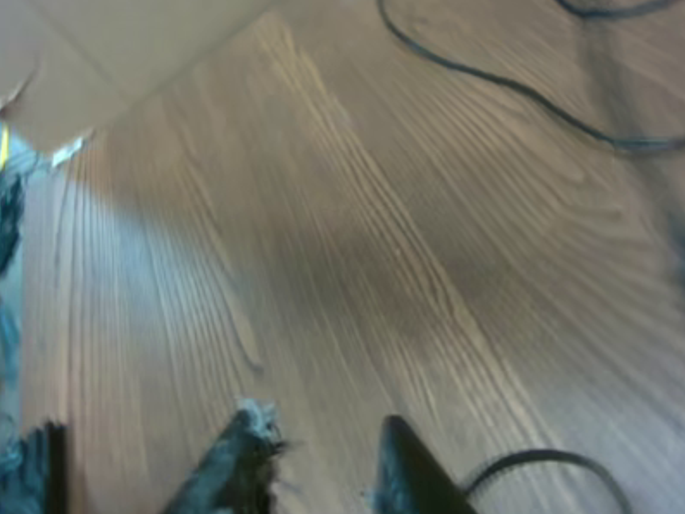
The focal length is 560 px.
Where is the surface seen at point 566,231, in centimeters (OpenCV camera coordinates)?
(15.6, -1.8, 39.1)

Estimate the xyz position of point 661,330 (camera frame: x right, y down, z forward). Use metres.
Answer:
(0.189, 0.043, 0.335)

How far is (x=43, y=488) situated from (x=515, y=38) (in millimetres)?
556

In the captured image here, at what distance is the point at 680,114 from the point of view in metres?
0.396

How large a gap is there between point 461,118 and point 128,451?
398mm

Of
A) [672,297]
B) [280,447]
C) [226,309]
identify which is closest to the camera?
[672,297]

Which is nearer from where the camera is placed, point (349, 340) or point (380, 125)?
point (349, 340)

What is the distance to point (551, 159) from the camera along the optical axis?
0.424 meters

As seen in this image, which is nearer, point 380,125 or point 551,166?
point 551,166

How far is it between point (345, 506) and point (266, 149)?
354mm

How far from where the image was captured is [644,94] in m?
0.416

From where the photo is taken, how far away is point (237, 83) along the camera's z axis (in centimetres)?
66.2

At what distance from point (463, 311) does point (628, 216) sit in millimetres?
127

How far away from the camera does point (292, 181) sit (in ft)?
1.758

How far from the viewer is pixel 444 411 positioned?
0.368 meters

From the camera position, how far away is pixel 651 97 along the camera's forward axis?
1.354ft

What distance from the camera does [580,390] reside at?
1.112 feet

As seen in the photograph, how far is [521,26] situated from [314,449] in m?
0.404

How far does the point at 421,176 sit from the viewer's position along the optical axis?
0.469 metres

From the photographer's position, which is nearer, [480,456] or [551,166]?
[480,456]

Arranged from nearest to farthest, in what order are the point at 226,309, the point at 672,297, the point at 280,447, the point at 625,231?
1. the point at 672,297
2. the point at 625,231
3. the point at 280,447
4. the point at 226,309

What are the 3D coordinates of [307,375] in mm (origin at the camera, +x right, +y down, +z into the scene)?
(-26, 89, 425)

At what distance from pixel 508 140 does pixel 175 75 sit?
0.483 meters
